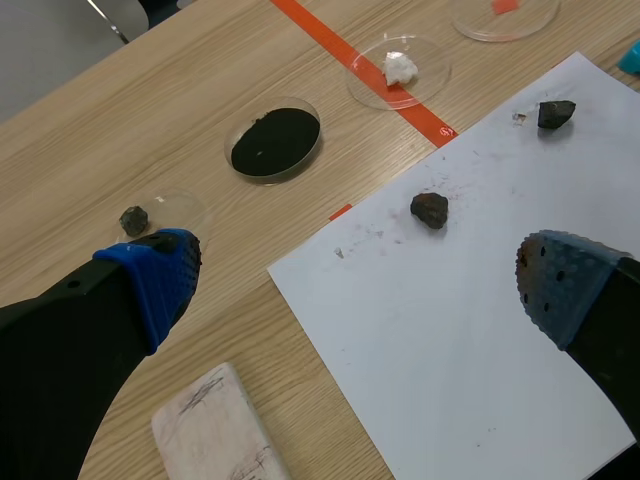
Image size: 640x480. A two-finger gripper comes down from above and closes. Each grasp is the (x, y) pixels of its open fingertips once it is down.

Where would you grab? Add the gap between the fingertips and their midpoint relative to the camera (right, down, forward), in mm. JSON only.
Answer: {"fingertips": [[372, 75], [429, 66]], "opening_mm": 50, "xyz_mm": [69, -157, 349]}

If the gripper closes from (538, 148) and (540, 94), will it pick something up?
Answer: Yes

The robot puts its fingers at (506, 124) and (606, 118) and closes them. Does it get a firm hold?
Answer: Yes

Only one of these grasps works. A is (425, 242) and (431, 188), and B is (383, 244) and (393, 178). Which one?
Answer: A

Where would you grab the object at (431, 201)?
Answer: [[425, 249], [436, 181]]

